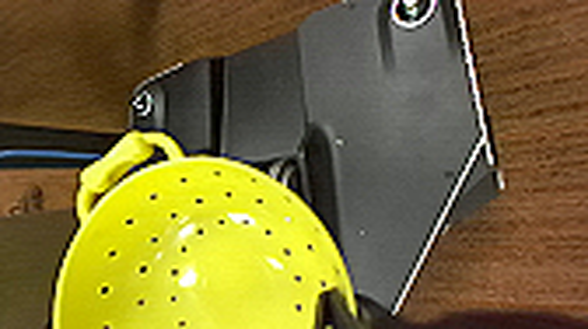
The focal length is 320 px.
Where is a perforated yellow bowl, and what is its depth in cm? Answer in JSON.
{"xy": [201, 264], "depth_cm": 15.3}
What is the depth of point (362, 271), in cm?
41.4
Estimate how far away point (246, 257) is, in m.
0.152
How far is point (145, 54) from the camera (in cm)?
101.0
